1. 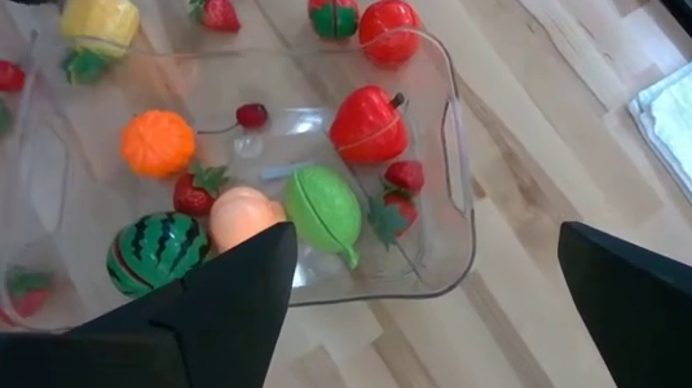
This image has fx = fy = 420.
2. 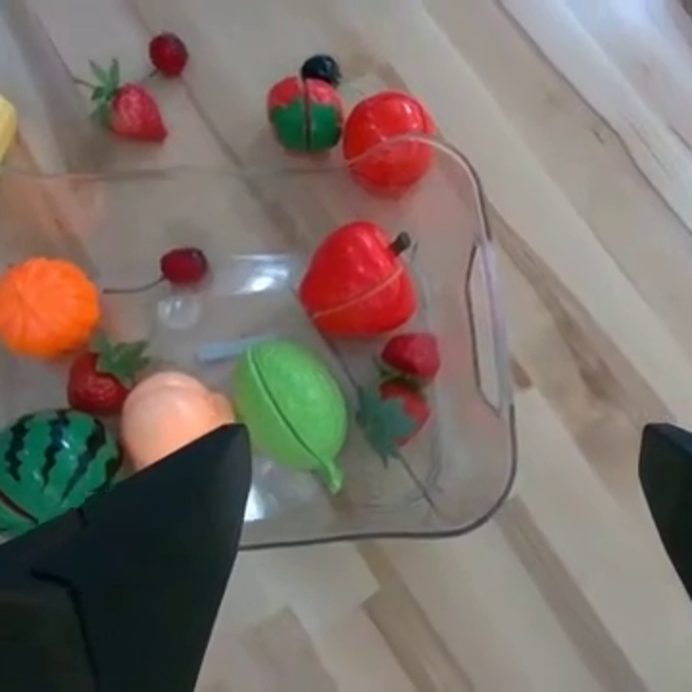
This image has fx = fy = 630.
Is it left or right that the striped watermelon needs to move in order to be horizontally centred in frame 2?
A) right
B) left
A)
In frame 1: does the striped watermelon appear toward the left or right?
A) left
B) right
A)
